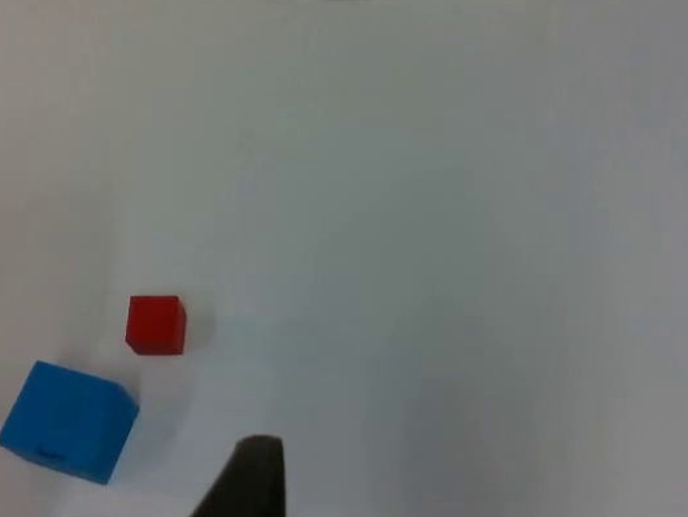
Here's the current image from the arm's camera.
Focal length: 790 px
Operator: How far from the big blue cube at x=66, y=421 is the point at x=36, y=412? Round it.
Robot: Best guess: 2cm.
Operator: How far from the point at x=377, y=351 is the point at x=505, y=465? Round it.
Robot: Best guess: 10cm.
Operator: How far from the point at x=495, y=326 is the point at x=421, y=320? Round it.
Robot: Best guess: 5cm.
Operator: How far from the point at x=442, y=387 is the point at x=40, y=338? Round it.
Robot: Best guess: 26cm.
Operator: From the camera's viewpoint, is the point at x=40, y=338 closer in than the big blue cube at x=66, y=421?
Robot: No.
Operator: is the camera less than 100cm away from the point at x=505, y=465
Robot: Yes.
